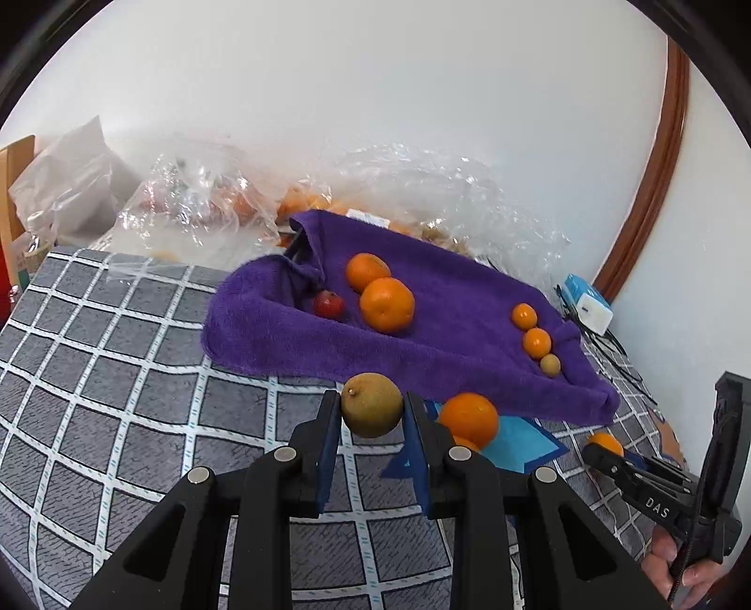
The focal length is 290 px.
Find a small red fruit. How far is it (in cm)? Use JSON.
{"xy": [329, 304], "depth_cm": 20.6}
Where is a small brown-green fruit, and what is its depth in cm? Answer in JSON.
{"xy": [372, 405], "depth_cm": 10.9}
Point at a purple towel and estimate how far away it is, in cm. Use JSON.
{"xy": [460, 357], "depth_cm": 17.9}
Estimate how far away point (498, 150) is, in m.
0.40
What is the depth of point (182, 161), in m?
0.24
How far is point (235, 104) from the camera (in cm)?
31.3
